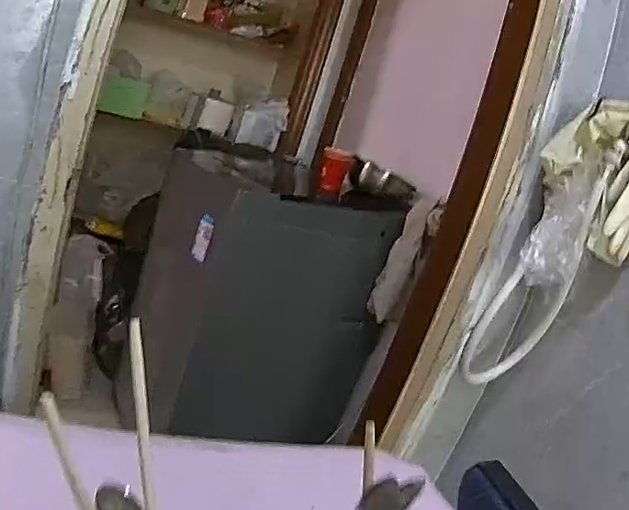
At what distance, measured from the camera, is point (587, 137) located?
84.5cm

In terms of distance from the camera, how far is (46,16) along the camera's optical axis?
0.59 metres

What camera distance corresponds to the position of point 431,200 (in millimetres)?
1366

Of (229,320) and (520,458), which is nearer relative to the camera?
(520,458)

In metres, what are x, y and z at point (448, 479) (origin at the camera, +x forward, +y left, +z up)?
(1.087, -0.289, -0.454)

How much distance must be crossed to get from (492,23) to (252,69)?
1.05 meters

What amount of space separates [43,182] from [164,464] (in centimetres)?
41.7

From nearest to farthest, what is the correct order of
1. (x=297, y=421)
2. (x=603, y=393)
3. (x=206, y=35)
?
(x=603, y=393) < (x=297, y=421) < (x=206, y=35)

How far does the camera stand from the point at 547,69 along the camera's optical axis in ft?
3.00

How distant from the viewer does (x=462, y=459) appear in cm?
106.5

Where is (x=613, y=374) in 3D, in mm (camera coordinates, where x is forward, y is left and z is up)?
(817, -494, -180)

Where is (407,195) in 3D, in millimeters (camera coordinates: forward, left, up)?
(1398, -232, 148)

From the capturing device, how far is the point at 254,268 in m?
1.22

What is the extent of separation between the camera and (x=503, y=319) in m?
1.00

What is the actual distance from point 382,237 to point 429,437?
0.49 meters

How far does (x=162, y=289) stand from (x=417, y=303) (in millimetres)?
682

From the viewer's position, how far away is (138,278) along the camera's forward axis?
164.8 cm

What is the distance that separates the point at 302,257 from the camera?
1262mm

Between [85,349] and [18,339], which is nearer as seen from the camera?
[18,339]

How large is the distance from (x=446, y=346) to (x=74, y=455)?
0.76 meters

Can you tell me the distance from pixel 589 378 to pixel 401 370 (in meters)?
0.38

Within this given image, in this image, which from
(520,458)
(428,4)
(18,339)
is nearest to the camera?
(18,339)

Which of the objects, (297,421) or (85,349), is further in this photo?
(85,349)
